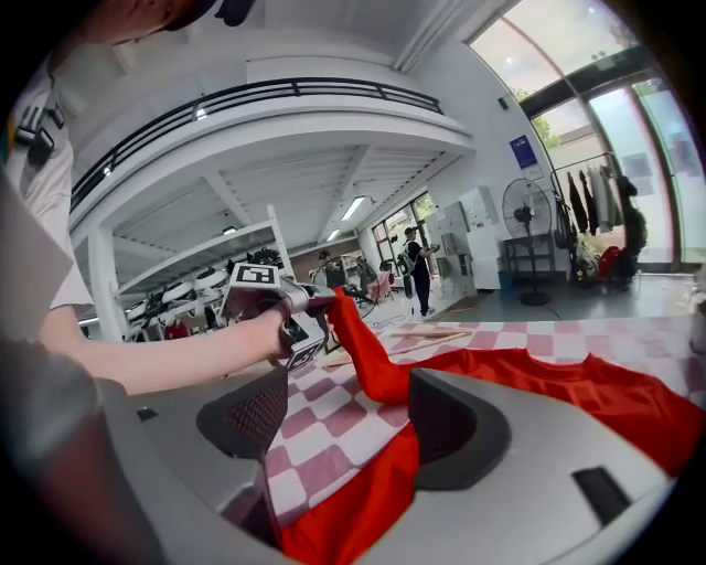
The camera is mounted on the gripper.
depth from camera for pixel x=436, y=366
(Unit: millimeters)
About 305 millimeters from the camera.
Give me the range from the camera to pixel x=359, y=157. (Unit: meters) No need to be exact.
Close to 2.01 meters.
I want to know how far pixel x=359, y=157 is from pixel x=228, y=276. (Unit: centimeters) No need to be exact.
Estimated: 227 centimeters.
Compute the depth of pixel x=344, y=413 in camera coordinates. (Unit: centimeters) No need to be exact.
Approximately 29 centimeters.
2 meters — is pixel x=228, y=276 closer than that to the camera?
Yes
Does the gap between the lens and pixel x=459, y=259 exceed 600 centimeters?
No
